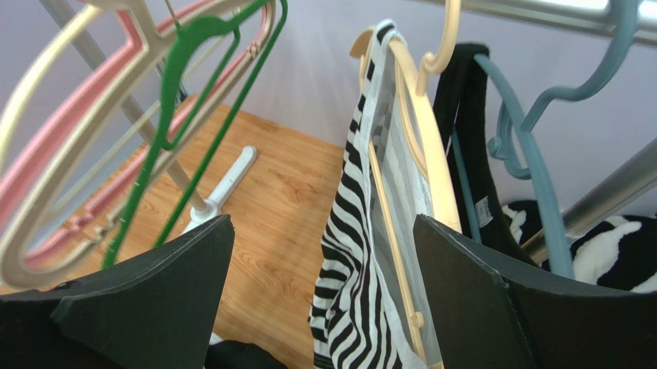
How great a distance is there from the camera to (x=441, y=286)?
0.114m

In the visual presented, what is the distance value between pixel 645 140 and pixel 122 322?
61.9cm

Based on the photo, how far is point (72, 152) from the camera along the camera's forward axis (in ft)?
0.789

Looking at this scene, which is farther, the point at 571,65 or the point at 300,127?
the point at 300,127

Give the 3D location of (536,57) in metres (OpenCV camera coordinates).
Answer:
(0.277, -0.165, 0.427)

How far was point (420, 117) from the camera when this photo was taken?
0.202 meters

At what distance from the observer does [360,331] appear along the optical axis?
1.234 feet

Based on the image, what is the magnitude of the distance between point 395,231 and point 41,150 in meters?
0.276

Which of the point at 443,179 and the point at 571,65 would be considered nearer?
the point at 443,179

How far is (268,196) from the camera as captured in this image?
72.8 cm

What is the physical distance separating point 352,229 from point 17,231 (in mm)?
305

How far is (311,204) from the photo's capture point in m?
0.712

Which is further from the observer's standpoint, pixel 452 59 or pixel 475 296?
pixel 452 59

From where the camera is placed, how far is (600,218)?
9.07 inches

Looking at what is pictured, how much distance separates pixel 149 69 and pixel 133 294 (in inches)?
10.51

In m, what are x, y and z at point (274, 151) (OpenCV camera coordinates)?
(-0.119, -0.075, 0.794)

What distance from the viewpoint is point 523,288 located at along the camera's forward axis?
67 mm

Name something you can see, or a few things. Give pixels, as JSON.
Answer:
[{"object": "hanger", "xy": [435, 161]}]
